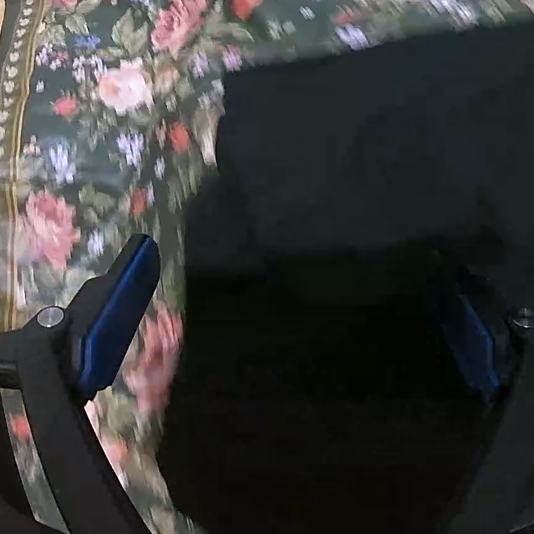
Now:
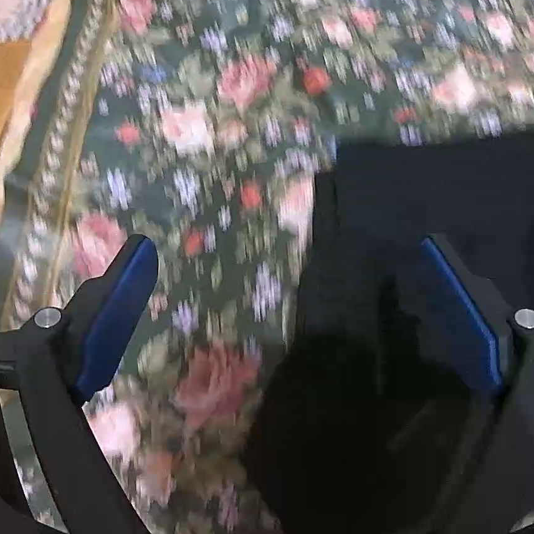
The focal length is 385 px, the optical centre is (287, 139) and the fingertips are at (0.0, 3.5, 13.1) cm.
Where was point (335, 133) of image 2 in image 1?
[266, 52]
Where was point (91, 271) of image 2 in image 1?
[49, 257]
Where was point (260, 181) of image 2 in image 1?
[186, 118]
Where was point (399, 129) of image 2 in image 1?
[338, 33]
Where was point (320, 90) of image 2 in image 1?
[250, 11]
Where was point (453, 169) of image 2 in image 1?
[390, 74]
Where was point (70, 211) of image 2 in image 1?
[17, 196]
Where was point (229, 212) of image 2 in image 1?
[164, 160]
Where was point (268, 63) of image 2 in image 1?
[197, 1]
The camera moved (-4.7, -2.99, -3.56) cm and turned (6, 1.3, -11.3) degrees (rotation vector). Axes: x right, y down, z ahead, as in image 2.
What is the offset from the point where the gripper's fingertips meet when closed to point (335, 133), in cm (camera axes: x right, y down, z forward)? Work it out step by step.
Same point in image 1: (266, 52)
Lens distortion: small
Without the rotation = (266, 52) rotated by (-6, -1.3, 11.3) degrees = (271, 90)
Disparity in x = 271 - 335 = -64 px
Pixels from centre = 271 - 287 = -16 px
Depth = (focal length * move right - pixels from centre * move ahead) / disparity = (385 * (-4.7) - (-16) * (-3.56)) / (-64) = (-1809.5 - 56.96) / (-64) = -1866.46 / (-64) = 29.2 cm
Right of the camera = (x - centre x) * depth / focal length = (335 - 287) * 29.2 / 385 = 3.6 cm
Down from the camera = (y - centre y) * depth / focal length = (133 - 139) * 29.2 / 385 = -0.5 cm
From the fingertips = (right, down, depth) - fingertips = (3.6, -0.5, 29.2) - (0.0, 3.5, 13.1) = (3.6, -4.0, 16.1) cm
Between the fingers? no
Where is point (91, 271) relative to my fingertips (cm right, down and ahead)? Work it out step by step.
Same point in image 1: (49, 257)
Lens distortion: too large to triangulate
Depth by eye: about 25.9 cm
Right of the camera: about -15.3 cm
Down from the camera: about 10.3 cm
From the fingertips = (right, down, depth) - fingertips = (-15.3, 10.3, 25.9) - (0.0, 3.5, 13.1) = (-15.3, 6.8, 12.8) cm
Between the fingers? no
